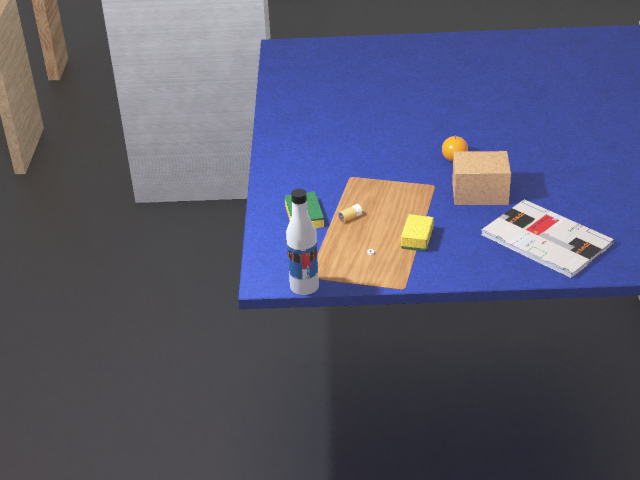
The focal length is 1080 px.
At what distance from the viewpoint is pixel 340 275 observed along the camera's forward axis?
2255mm

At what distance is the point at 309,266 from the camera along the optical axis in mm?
2169

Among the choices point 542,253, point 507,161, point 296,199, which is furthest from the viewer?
point 507,161

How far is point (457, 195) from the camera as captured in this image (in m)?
2.435

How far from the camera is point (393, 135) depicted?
8.903 feet

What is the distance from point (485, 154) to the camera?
96.90 inches

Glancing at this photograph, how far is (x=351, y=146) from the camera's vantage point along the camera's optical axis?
2.678 m

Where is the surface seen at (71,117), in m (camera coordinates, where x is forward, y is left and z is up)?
(4.359, 1.006, 0.496)

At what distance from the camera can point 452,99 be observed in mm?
2852

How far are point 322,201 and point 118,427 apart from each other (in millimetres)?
936

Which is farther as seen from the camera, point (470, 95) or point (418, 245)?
point (470, 95)

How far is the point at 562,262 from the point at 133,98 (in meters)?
1.825

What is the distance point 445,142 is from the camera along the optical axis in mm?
2581

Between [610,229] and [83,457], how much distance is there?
4.871ft

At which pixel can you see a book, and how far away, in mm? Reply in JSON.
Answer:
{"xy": [547, 238], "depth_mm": 2312}

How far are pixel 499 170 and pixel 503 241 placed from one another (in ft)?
0.596

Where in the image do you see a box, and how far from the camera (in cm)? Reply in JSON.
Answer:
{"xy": [481, 178], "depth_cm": 240.5}

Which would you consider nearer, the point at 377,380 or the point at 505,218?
the point at 505,218

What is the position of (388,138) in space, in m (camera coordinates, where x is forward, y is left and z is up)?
(2.703, -0.172, 0.255)
